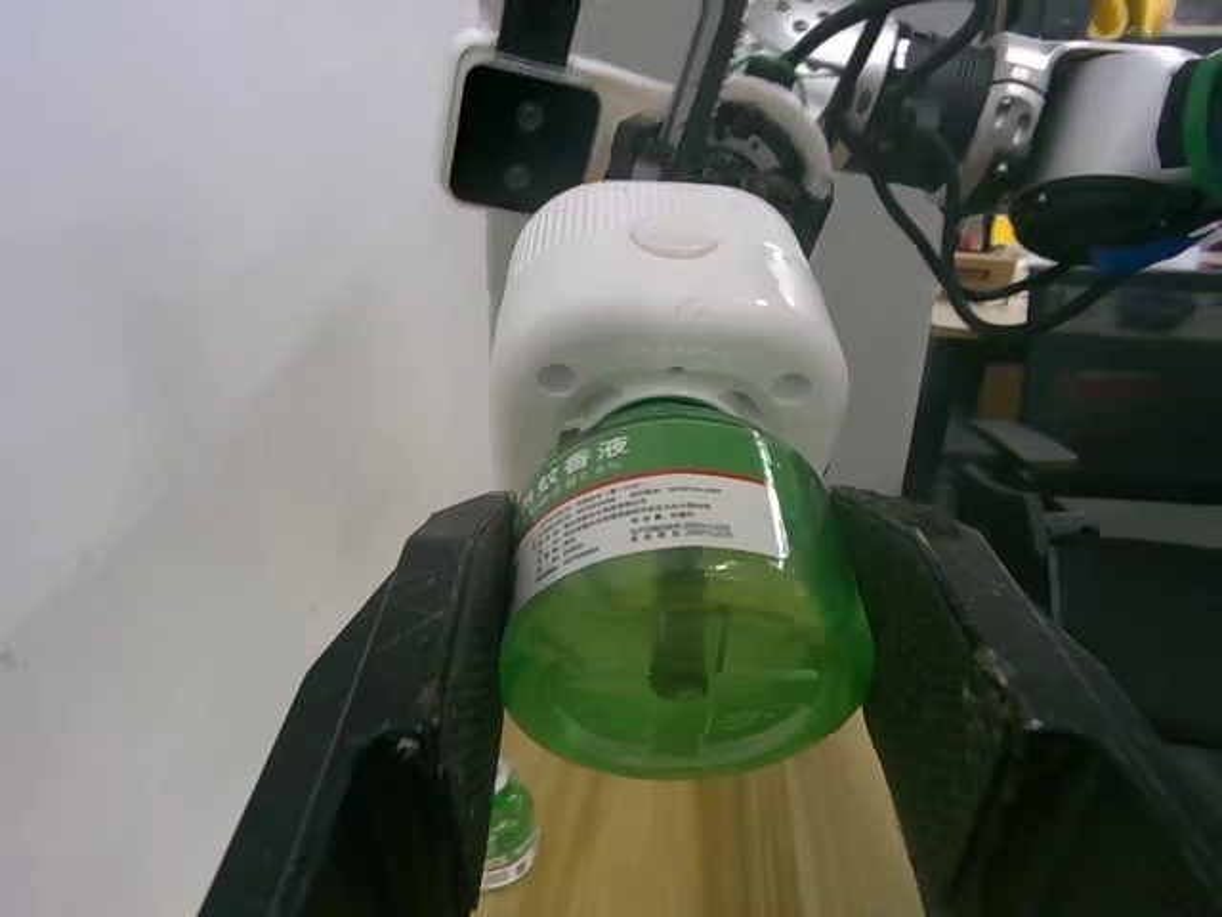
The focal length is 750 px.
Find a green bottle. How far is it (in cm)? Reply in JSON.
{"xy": [690, 635], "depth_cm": 7.7}
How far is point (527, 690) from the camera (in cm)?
8.2
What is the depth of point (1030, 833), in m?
0.06
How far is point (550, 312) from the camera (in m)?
0.10
